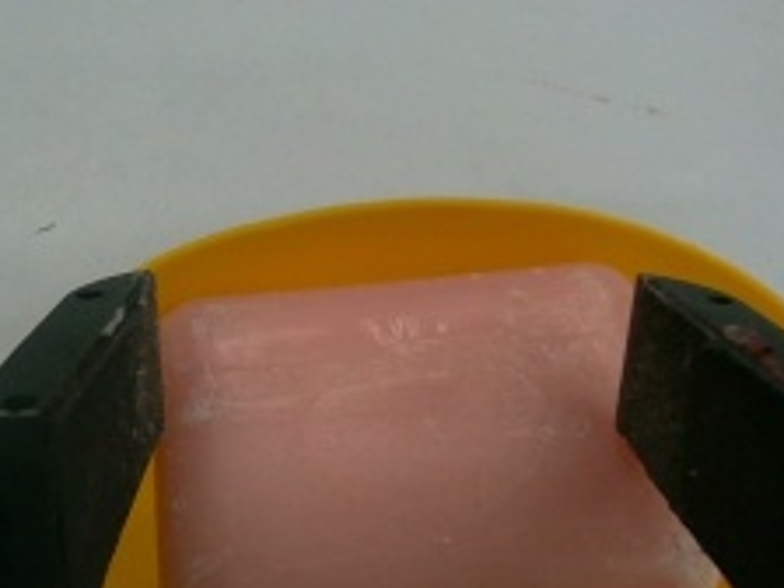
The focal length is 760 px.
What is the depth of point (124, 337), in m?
0.083
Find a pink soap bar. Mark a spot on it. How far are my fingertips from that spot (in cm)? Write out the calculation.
Where the fingertips would meet: at (383, 334), depth ≈ 11.4 cm
Pink soap bar: at (407, 491), depth ≈ 8.9 cm
Ahead = object depth - fingertip depth = 8.9 - 11.4 = -2.5 cm
Right of the fingertips ≈ 0.1 cm
Down from the fingertips ≈ 1.7 cm
Straight-line distance = √(ahead² + right² + down²) = √((-2.5)² + 0.1² + 1.7²) = 3.0 cm
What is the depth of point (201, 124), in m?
0.199
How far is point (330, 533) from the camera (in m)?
0.087
